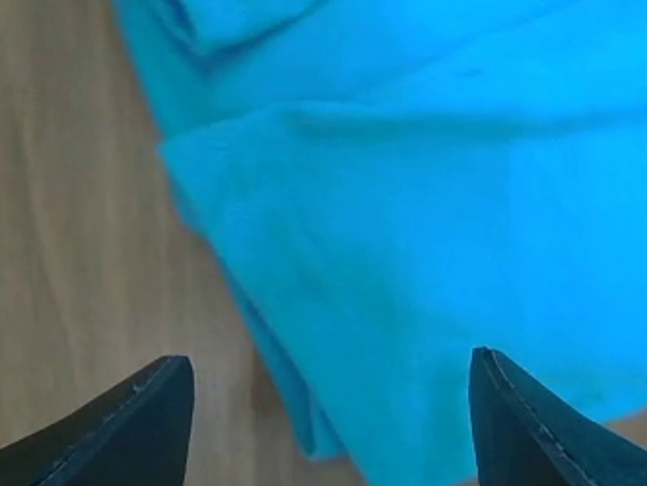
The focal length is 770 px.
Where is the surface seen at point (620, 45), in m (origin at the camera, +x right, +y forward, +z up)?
(0.065, 0.167, 0.043)

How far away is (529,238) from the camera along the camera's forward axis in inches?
6.88

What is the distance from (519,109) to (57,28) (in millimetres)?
107

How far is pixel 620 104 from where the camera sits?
16.9 centimetres

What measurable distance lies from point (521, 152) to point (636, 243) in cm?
3.4

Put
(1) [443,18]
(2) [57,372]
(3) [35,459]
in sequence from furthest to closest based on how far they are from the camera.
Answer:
1. (2) [57,372]
2. (1) [443,18]
3. (3) [35,459]

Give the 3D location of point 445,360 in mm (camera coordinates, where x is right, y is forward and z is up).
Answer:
(29, 179, -28)

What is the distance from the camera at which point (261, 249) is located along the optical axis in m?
0.17

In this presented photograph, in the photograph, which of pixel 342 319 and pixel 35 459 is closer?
pixel 35 459

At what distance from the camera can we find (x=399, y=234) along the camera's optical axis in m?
0.18

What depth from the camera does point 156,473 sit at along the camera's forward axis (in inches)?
4.79

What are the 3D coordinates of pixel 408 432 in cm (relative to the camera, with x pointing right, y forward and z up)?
(2.0, 17.9, -4.5)

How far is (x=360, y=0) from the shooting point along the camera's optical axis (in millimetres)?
171

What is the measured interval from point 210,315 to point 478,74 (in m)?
0.08

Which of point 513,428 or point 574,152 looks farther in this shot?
point 574,152

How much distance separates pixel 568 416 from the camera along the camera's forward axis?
104 mm

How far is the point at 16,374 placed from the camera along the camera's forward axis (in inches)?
7.64

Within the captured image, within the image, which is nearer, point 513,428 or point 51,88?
point 513,428

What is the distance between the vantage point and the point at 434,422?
7.07 inches

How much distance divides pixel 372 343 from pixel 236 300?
0.03m

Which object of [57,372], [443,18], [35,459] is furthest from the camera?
[57,372]

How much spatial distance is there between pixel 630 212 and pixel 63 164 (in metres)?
0.13

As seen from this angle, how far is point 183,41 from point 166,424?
0.09m
